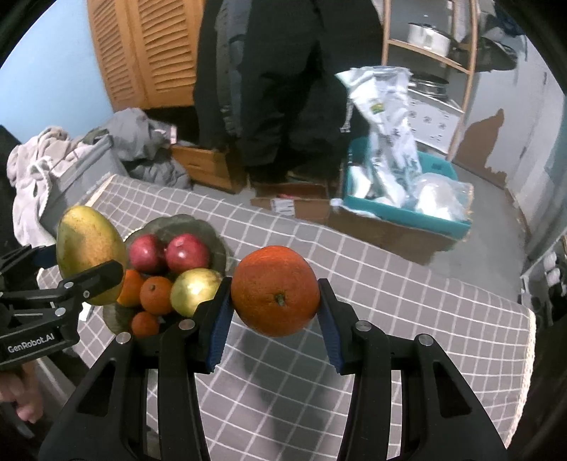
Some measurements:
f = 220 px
Question: Between the dark bowl located at (212,234) and the checked table located at (389,283), what's the distance (inches)?
Answer: ~11.5in

Question: Any idea how far the orange located at (276,290) is from the surface at (375,257) (inches)?
Answer: Close to 11.1in.

Question: Judging by depth only, is the orange located at (276,290) nearer to the viewer than the checked table located at (389,283)?
Answer: Yes

Question: Which is further into the scene, the dark bowl located at (212,234) or the surface at (260,204)?
Answer: The farther one is the surface at (260,204).

Question: Which is nearer to us in this shot, the surface at (132,258) or the surface at (449,146)?
Answer: The nearer one is the surface at (132,258).

Question: does the camera sit more than 38in from the surface at (294,117)
Answer: No

